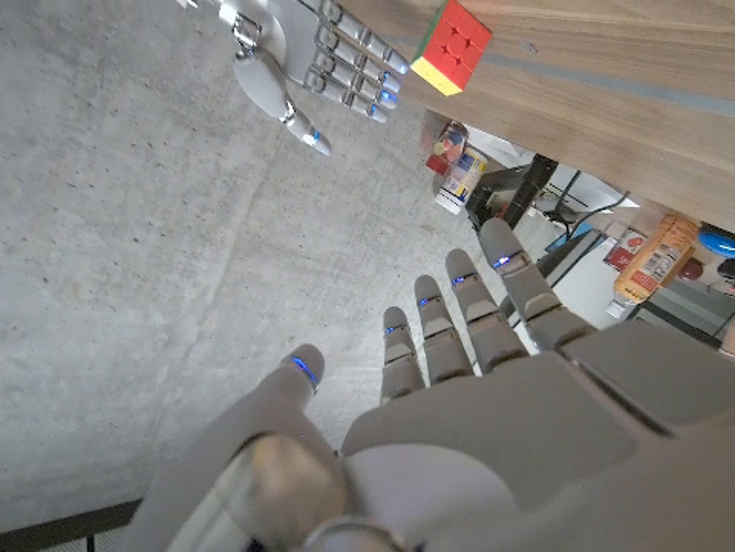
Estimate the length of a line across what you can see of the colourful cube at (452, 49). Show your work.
Real size ≈ 5.8 cm
Edge pixels: (426, 36), (478, 63)
Size in pixels = sqrt((478 - 426)^2 + (63 - 36)^2) = 59 px
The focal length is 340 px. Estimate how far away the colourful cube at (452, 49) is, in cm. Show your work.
Depth = focal length * real size / size in pixels = 340 * 5.8 / 59 = 33.4 cm
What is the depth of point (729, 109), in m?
0.247
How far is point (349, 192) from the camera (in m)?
1.038
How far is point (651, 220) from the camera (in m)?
0.749
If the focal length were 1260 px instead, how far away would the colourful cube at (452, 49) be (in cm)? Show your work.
Depth = focal length * real size / size in pixels = 1260 * 5.8 / 59 = 123.9 cm
